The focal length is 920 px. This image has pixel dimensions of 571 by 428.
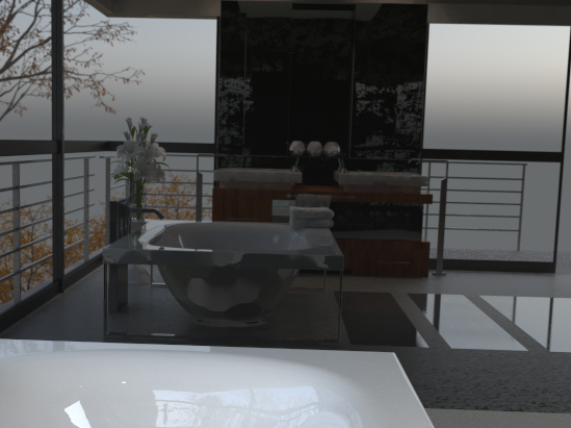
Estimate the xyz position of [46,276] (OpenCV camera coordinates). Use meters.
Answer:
(-1.02, 0.26, 3.87)

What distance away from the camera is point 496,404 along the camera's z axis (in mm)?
3920

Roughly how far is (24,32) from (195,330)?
4.65 feet

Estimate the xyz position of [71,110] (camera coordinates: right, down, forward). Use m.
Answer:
(-0.89, -0.43, 3.82)

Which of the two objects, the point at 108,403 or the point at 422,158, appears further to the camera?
the point at 422,158

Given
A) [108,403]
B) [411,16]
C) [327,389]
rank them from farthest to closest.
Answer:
[411,16] > [108,403] > [327,389]

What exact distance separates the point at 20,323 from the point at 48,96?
3.18 feet

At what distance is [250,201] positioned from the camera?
3851mm

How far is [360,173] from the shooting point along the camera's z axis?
3841mm

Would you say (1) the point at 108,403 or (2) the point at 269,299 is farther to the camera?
(2) the point at 269,299

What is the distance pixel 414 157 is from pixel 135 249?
1219mm

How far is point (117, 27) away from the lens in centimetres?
379

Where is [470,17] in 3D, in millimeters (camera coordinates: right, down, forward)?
(738, -783, 3795)

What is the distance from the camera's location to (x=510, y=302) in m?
3.88

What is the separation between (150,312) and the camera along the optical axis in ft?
12.7

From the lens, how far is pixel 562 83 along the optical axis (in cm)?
382

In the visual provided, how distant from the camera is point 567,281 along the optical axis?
12.7 ft

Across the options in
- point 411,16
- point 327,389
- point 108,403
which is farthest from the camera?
point 411,16

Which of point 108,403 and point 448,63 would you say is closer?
point 108,403

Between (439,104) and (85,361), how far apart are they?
1941 millimetres

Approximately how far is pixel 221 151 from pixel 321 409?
5.70ft

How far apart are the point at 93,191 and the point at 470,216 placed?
5.16ft

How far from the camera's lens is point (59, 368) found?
250 cm
